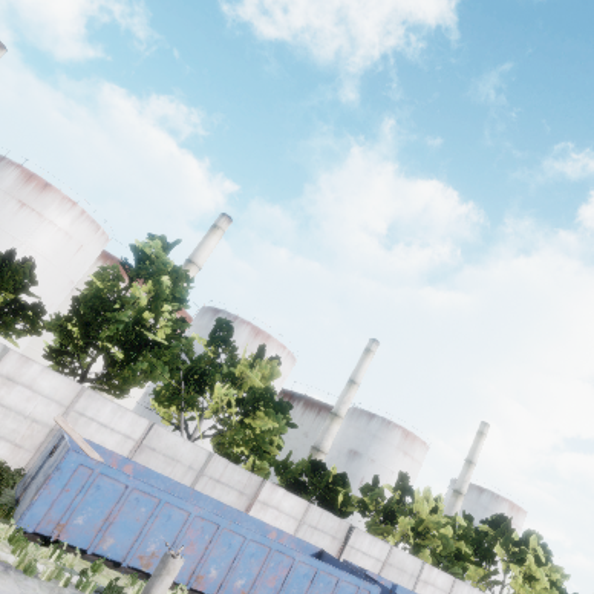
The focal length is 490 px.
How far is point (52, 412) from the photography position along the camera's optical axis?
19772mm

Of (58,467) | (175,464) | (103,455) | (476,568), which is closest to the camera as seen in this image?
(58,467)

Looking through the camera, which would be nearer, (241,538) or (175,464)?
(241,538)

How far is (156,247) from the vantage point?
25.2 metres

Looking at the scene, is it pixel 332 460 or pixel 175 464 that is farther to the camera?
pixel 332 460

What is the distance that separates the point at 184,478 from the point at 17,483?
241 inches

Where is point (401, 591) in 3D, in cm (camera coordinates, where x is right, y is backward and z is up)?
(515, -2252, -1437)

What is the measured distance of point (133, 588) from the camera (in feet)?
43.0

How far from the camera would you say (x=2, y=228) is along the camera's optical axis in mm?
46352

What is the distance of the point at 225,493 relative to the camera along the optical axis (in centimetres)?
2207

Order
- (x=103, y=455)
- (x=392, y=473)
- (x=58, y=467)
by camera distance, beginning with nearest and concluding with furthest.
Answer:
1. (x=58, y=467)
2. (x=103, y=455)
3. (x=392, y=473)

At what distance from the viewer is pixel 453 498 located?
6716 centimetres

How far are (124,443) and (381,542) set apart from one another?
46.7 ft

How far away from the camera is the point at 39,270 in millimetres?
48150

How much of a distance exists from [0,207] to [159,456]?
34934 millimetres

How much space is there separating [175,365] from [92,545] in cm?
1248

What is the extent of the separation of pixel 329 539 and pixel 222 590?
1079cm

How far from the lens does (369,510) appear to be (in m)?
31.6

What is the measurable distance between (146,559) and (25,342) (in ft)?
138

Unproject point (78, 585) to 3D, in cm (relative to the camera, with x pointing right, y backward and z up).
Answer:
(-475, -1143, -649)

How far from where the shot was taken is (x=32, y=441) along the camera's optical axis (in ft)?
63.7

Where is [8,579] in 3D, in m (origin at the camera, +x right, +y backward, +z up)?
(-5.61, -10.40, -5.66)

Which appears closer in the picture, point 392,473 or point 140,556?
point 140,556
